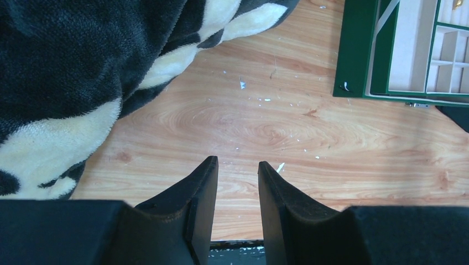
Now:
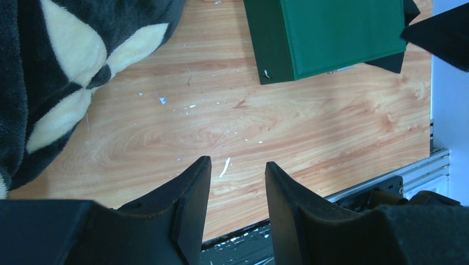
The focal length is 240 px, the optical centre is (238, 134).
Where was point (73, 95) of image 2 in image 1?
[189, 47]
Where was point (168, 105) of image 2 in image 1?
[246, 92]
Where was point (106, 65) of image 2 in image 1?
[223, 29]
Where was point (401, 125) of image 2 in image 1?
[457, 187]
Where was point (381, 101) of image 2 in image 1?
[444, 155]
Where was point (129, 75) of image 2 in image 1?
[220, 50]
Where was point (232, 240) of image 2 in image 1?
[258, 248]
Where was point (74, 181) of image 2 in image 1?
[136, 137]
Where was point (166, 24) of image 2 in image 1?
[286, 8]
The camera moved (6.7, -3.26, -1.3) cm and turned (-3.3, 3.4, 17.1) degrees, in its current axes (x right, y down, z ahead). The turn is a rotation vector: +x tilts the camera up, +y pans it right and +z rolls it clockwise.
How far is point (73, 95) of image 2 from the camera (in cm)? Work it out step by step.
Match in image 1: (189, 47)
Lens distortion: small
Without the rotation = (189, 47) rotated by (3.3, -3.4, -17.1) degrees = (146, 51)
Disparity in x = 146 - 73 = 73 px
Pixels from centre = 146 - 238 = -92 px
Depth = (focal length * move right - pixels from centre * move ahead) / disparity = (240 * 6.7 - (-92) * (-1.3)) / 73 = (1608 - 119.6) / 73 = 1488.4 / 73 = 20.4 cm
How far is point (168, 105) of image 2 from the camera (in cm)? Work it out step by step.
Match in image 1: (246, 92)
Lens distortion: small
Without the rotation = (246, 92) rotated by (3.3, -3.4, -17.1) degrees = (217, 79)
Disparity in x = 217 - 168 = 49 px
Pixels from centre = 217 - 238 = -21 px
Depth = (focal length * move right - pixels from centre * move ahead) / disparity = (240 * 6.7 - (-21) * (-1.3)) / 49 = (1608 - 27.3) / 49 = 1580.7 / 49 = 32.3 cm
